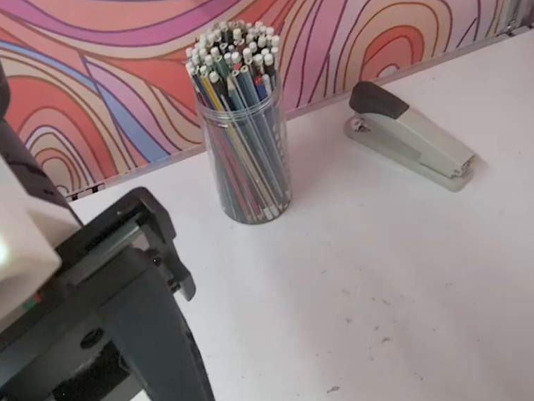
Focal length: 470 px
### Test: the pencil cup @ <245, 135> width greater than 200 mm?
nope

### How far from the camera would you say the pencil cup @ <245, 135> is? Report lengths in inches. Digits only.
17.7

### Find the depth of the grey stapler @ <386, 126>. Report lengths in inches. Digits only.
20.7

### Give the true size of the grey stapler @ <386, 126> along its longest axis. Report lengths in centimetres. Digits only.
14.5

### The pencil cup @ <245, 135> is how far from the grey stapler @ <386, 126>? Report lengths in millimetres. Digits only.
182

